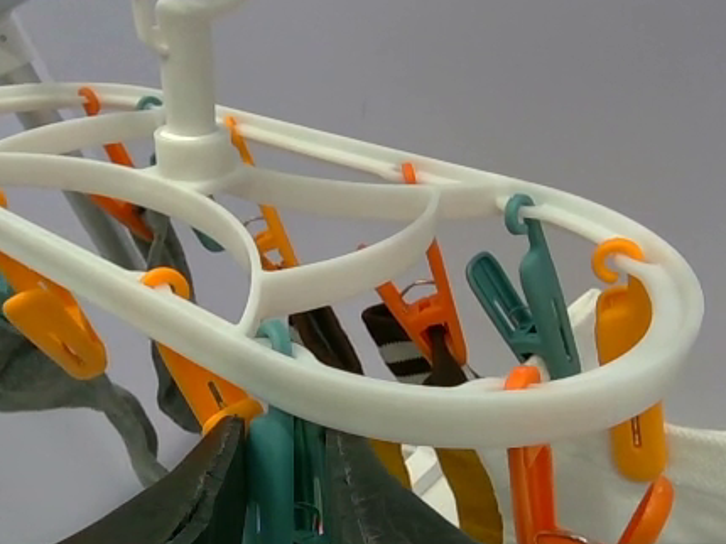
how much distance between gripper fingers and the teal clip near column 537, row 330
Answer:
roughly 9.6 cm
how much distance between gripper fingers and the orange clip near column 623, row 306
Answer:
roughly 9.8 cm
